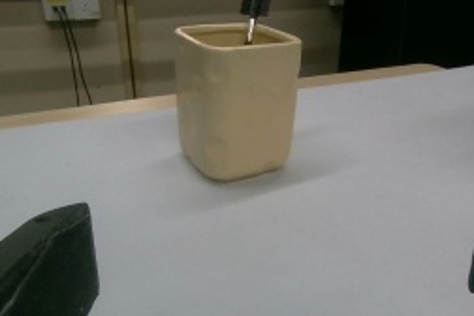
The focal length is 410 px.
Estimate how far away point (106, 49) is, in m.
1.41
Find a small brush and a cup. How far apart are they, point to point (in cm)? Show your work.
Small brush: pixel (254, 8), depth ≈ 34.6 cm
Cup: pixel (236, 76), depth ≈ 28.4 cm
Gap in the image plane ≈ 7.7 cm
Depth gap = 34.6 - 28.4 = 6.2 cm
Distance = √(gap in the image plane² + depth gap²) = √(7.7² + 6.2²) = 9.9 cm
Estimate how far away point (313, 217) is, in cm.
30.1
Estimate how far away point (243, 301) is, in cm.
23.0
